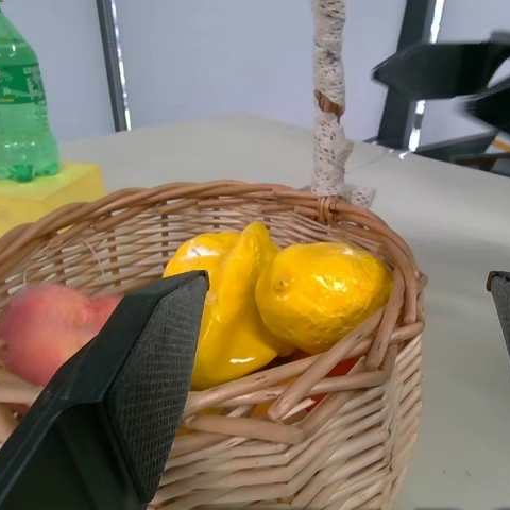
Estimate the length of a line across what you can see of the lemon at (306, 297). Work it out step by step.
Physical size ~ 5.4 cm
Edges: (269, 329), (364, 251)
Size in the image = sqrt((364 - 269)**2 + (329 - 251)**2) = 123 px
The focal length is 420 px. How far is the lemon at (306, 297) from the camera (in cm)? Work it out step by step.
Depth = focal length * physical size / size in the image = 420 * 5.4 / 123 = 18.4 cm
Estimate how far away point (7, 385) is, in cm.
11.2
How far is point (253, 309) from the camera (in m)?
0.193
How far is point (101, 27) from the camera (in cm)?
87.8
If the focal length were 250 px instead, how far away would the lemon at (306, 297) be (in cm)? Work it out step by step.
Depth = focal length * physical size / size in the image = 250 * 5.4 / 123 = 11.0 cm
